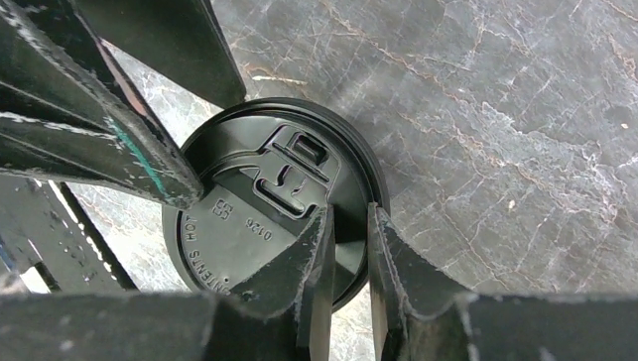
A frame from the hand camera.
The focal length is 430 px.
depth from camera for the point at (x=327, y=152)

6.1 inches.

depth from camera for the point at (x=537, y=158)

9.1 inches.

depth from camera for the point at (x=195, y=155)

6.4 inches.

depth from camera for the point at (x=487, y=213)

9.5 inches.

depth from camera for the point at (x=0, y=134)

5.1 inches.

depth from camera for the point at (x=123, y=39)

6.9 inches.

